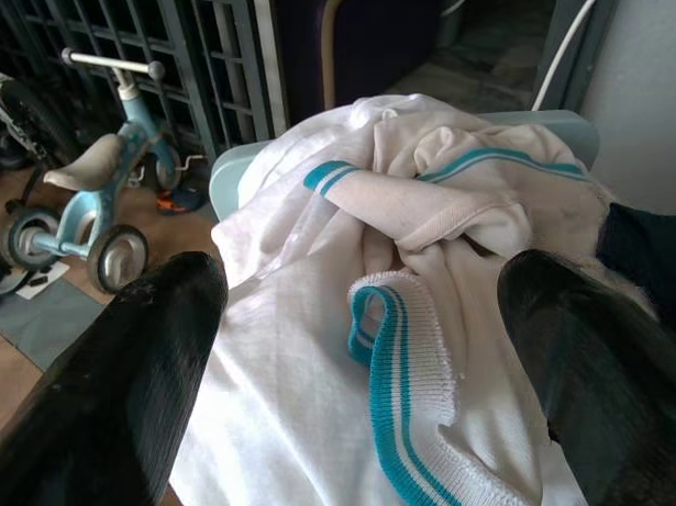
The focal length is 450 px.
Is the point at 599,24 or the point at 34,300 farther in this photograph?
the point at 34,300

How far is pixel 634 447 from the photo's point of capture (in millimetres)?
61

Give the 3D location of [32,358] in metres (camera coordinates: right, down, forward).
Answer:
(-0.653, 0.225, 0.930)

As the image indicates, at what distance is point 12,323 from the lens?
984 mm

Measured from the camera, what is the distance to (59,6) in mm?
1159

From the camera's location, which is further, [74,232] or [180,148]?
[180,148]

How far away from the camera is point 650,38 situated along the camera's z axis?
0.636 metres

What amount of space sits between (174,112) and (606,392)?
1.299 meters

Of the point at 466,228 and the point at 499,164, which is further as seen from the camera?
the point at 499,164

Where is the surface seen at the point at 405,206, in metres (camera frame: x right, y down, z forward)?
(0.030, -0.021, 0.200)

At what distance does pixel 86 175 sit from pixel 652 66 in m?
1.092

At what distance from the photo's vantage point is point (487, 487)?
140 millimetres

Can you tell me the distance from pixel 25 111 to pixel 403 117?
119.0cm

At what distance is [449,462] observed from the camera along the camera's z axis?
14.2 cm

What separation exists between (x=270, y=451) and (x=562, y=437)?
0.094 m

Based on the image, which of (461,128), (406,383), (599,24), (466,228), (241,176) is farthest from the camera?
(599,24)

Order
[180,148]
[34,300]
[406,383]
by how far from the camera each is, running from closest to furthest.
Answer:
[406,383] < [34,300] < [180,148]

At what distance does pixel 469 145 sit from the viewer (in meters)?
0.275

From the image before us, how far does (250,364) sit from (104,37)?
1.295m

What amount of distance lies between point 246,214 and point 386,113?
0.128m

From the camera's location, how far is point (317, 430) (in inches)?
5.54

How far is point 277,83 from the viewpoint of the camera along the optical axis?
1.086 m

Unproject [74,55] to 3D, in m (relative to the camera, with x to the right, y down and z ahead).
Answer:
(-0.629, -0.472, 1.033)
